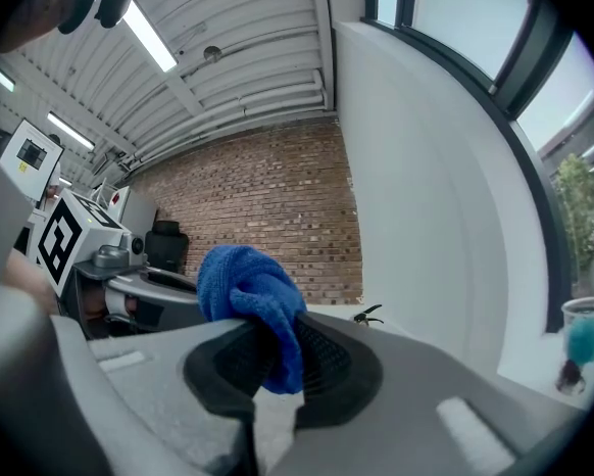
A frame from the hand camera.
Operator: Would you say the blue cloth at column 250, row 281 or the surface at column 400, row 160 is farther from the camera? Answer in a sentence.
Robot: Of the blue cloth at column 250, row 281 and the surface at column 400, row 160, the one with the larger depth is the surface at column 400, row 160.
Operator: depth from camera for the surface at column 363, row 143
Answer in a sentence.
Robot: From the look of it, the surface at column 363, row 143 is 92.2 centimetres from the camera.
Operator: How far from the camera would you say the surface at column 218, row 184 is? Answer in a sentence.
Robot: The surface at column 218, row 184 appears at a camera distance of 167.7 centimetres.
Operator: Could you work out the distance between the surface at column 311, row 237 and the surface at column 363, row 143? Answer in a sentence.
Robot: The distance separating the surface at column 311, row 237 and the surface at column 363, row 143 is roughly 83.7 centimetres.
